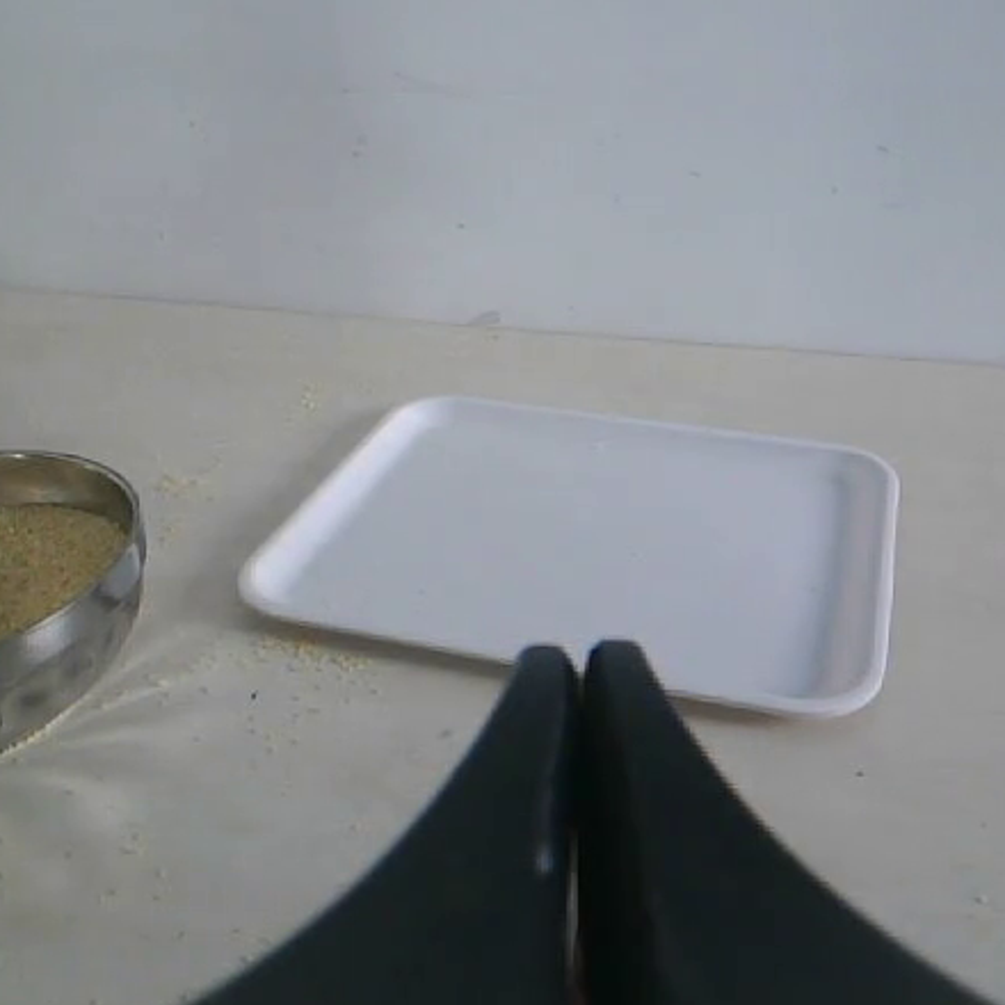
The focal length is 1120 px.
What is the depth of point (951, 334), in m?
0.67
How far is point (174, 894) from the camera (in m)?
0.35
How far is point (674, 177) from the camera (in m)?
0.65
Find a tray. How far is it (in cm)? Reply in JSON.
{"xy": [483, 528], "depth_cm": 52.2}
